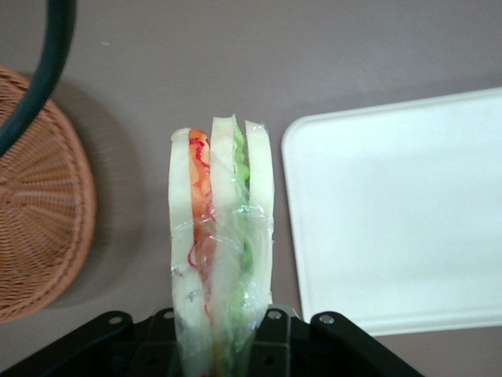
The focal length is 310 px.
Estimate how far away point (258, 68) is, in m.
0.34
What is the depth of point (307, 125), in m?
0.34
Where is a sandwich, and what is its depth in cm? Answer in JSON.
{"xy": [221, 236], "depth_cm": 10.9}
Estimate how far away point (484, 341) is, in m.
0.36
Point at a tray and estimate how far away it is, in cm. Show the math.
Pixel: (400, 213)
Opposite edges: (390, 104), (409, 332)
Size in pixels = sqrt((409 - 390)**2 + (332 - 104)**2) = 229 px
True size ~ 26.9 cm
Depth = focal length * true size / size in pixels = 310 * 26.9 / 229 = 36.4 cm
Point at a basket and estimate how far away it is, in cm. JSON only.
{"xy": [39, 197], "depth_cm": 36.1}
